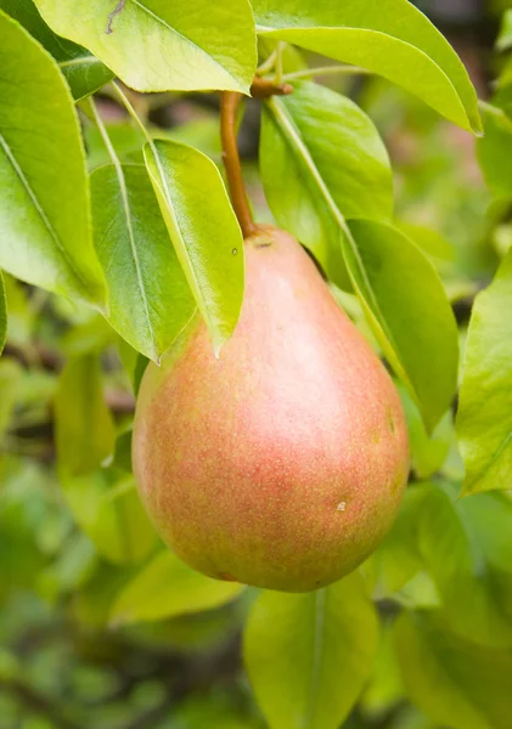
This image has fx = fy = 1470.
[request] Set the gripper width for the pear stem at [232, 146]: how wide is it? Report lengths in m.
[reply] 0.004 metres
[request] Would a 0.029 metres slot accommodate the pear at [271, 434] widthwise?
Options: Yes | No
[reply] No
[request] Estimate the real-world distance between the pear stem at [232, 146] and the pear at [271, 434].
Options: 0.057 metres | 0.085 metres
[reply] 0.085 metres
